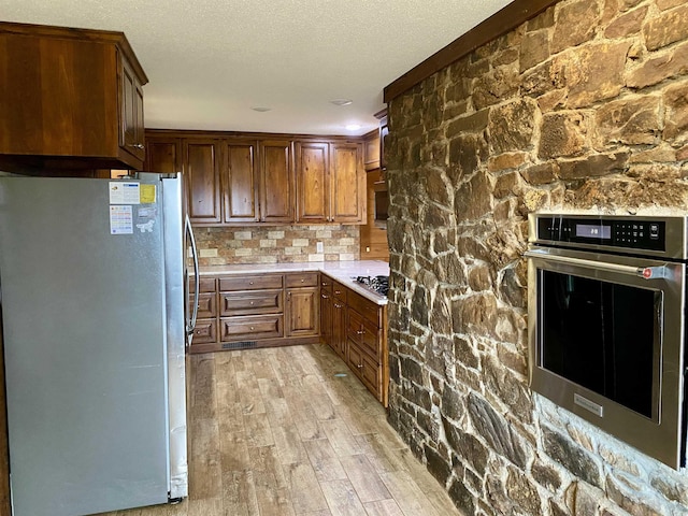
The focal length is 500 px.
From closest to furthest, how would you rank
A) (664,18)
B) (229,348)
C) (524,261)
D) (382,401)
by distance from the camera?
(664,18) < (524,261) < (382,401) < (229,348)

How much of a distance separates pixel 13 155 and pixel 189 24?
3.34 ft

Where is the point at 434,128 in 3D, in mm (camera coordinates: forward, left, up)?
(2730, -497, 708)

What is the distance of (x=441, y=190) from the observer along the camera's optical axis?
8.79ft

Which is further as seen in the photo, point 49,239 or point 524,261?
point 49,239

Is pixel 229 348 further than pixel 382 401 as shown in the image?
Yes

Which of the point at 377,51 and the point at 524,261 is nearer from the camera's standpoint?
the point at 524,261

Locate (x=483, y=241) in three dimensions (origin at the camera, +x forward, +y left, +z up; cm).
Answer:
(229, -64, 8)

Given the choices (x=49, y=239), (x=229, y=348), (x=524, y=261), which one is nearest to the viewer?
(x=524, y=261)

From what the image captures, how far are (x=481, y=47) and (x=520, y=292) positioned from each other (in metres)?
1.13

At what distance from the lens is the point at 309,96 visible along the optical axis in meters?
3.59

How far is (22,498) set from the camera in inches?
97.0

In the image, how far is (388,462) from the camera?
305 centimetres

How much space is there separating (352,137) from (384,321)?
8.77 ft

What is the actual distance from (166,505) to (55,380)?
0.88m

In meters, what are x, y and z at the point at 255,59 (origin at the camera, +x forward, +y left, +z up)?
(2.71, 0.48, 1.08)

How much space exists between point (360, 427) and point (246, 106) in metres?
2.58

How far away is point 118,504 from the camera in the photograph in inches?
101

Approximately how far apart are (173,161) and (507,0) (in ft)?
12.9

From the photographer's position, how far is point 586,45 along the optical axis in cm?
167

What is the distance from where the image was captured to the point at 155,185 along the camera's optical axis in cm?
248

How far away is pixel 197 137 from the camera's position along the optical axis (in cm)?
514

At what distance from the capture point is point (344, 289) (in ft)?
15.1
